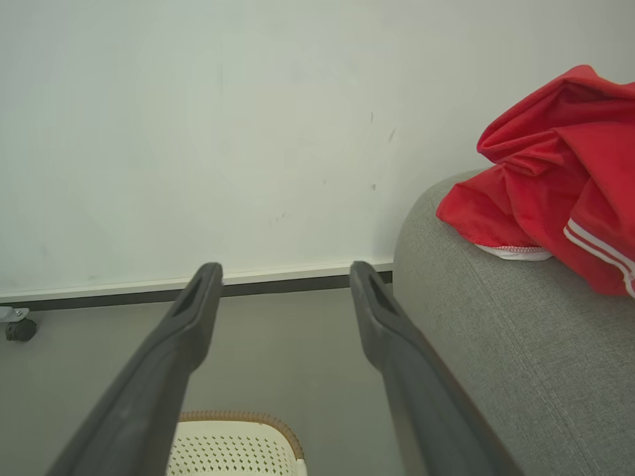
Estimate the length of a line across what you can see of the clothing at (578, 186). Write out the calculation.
Real size ≈ 14.9 cm
Endpoints: (578, 67), (578, 273)
Apparent size = 273 - 67 = 206 px
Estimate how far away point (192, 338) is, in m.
0.09
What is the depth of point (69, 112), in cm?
54.0
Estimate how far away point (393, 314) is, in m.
0.09
